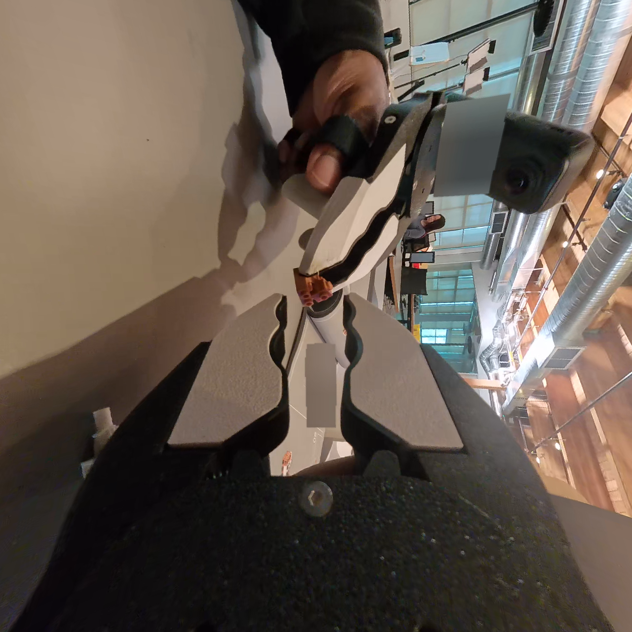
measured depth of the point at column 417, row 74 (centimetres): 407.1
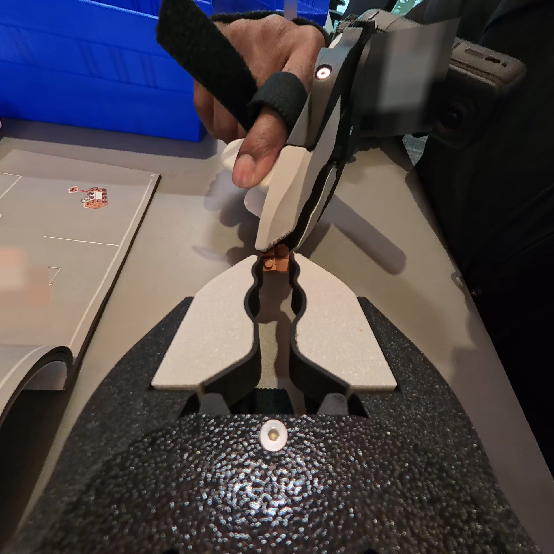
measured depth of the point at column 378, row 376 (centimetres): 6.4
